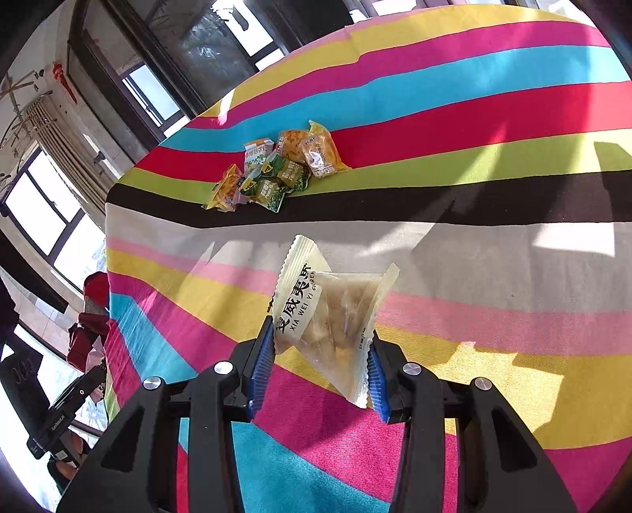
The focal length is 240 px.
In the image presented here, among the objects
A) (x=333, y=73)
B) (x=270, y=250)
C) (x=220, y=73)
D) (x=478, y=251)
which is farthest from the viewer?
(x=220, y=73)

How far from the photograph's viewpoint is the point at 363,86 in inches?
9.75

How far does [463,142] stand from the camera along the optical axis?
6.93 inches

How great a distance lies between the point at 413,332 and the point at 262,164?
0.249m

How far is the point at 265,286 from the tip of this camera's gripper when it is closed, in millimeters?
86

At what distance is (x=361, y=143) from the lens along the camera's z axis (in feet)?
0.863

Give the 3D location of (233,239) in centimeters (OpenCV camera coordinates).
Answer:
(-10.2, -2.9, 28.8)

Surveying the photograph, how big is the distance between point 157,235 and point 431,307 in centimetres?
44.4

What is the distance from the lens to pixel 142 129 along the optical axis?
100.5cm

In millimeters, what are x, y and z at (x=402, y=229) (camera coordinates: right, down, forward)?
(63, -24, 169)

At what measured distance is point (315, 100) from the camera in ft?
0.951

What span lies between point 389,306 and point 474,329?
53mm

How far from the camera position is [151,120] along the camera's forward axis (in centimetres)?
104.4

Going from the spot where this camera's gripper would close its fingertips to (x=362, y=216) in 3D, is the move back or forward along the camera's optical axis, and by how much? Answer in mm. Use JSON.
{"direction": "forward", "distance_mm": 71}

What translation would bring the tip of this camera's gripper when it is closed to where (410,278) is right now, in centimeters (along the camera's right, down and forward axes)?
(5.7, -2.7, 1.3)

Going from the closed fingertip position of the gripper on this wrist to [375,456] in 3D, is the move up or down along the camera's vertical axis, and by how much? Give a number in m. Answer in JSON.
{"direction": "down", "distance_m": 0.056}

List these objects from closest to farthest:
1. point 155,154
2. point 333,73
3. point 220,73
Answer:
point 333,73, point 155,154, point 220,73

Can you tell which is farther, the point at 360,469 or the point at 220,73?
the point at 220,73

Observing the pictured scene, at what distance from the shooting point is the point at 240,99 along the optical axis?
374 millimetres

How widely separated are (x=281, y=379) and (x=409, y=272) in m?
0.104

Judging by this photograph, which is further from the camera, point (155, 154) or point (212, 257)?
point (155, 154)

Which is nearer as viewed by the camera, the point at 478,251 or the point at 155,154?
the point at 478,251

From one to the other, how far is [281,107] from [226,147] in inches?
5.60

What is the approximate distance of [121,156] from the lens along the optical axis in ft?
4.294

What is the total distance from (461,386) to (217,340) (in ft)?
0.601

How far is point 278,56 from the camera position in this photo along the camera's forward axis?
1.739m

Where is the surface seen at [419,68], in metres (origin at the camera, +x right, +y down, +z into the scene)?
(0.120, -0.226, 0.196)
